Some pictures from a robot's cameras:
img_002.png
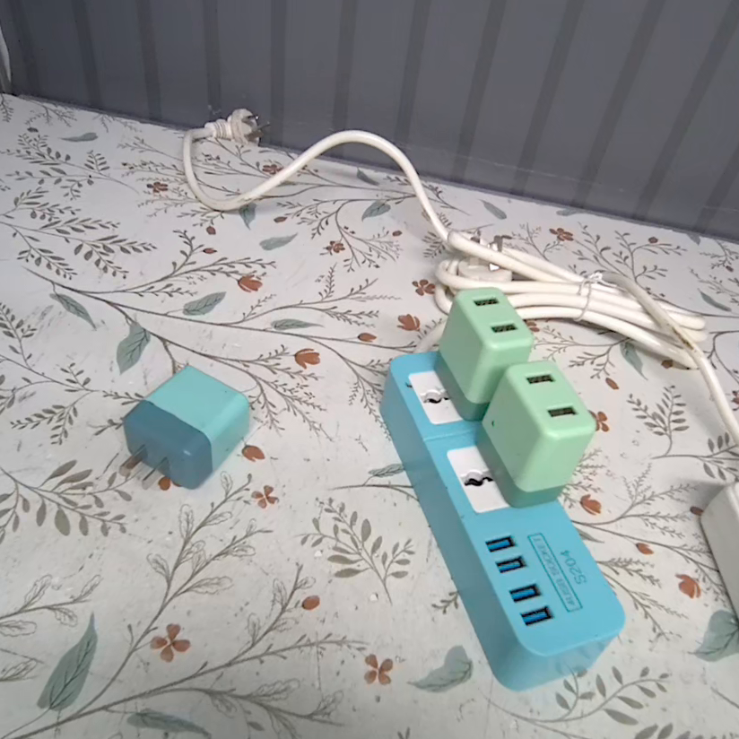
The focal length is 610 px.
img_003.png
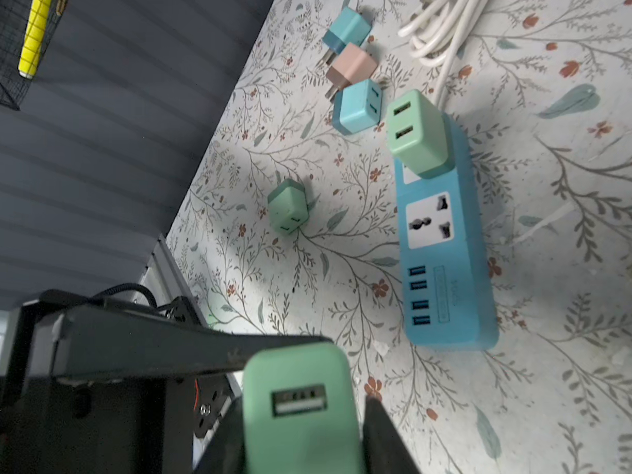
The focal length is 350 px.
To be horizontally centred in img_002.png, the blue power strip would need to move left.
